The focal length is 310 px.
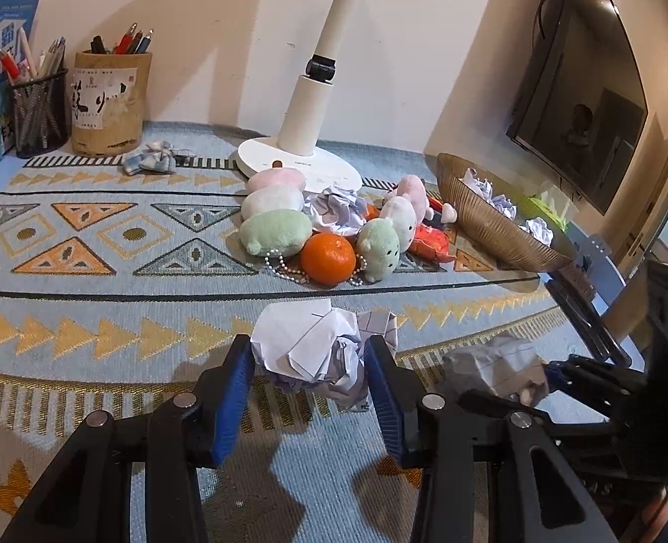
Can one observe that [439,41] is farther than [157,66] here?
Yes

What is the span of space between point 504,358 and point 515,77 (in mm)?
605

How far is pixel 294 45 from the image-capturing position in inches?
12.79

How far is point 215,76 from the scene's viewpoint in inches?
12.49

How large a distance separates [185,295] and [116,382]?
71 mm

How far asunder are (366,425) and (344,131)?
0.42 metres

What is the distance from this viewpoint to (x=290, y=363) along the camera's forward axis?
0.380ft

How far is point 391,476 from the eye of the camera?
0.13 metres

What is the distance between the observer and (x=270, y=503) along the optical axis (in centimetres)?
10.4

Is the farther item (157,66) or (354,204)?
(157,66)

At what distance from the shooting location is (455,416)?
73 millimetres

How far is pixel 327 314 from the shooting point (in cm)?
12.5

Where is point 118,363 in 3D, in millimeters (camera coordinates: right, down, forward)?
(-108, 48, 122)

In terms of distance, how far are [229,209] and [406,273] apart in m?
0.17

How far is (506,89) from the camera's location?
47.6 centimetres

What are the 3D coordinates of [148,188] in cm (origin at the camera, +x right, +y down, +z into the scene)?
(-16.9, -7.6, 23.7)

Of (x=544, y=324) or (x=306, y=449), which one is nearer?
(x=306, y=449)
